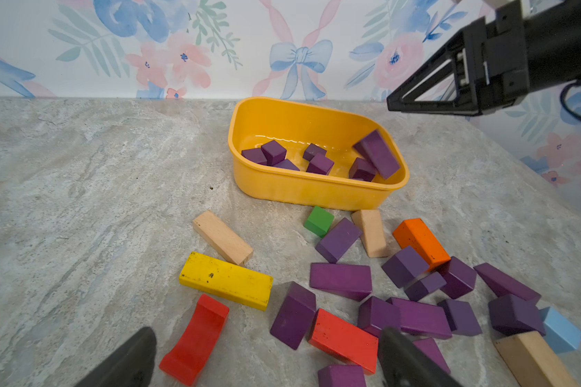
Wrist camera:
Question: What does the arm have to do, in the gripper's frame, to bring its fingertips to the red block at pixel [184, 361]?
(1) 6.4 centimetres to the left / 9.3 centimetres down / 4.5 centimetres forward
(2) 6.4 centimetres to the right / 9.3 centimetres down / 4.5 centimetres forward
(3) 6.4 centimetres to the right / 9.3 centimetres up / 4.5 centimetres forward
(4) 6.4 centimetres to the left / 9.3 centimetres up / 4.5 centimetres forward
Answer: (1)

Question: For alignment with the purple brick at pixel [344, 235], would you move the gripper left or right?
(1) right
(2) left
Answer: (1)

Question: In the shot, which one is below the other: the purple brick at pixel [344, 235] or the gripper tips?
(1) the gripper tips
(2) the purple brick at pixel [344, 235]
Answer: (1)

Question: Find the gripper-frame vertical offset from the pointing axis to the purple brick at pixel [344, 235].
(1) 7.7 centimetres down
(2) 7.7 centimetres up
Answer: (1)

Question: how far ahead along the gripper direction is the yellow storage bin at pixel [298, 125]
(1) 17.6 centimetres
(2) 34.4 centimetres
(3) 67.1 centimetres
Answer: (2)

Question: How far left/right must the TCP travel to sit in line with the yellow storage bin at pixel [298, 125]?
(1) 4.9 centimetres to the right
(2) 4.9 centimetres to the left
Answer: (1)

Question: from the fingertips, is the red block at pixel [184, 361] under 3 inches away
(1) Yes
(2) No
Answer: (2)

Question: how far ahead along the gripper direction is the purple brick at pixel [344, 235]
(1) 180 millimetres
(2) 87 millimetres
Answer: (1)

